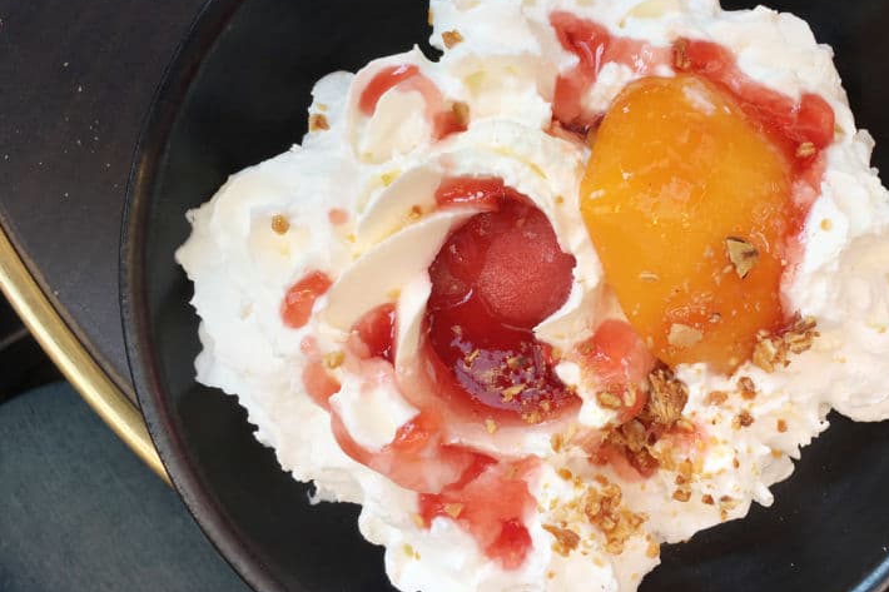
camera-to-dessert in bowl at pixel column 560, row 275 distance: 33.7 centimetres
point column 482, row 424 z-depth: 34.4 centimetres
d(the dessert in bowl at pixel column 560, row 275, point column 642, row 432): 3.9 centimetres
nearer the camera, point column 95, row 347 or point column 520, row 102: Point column 520, row 102
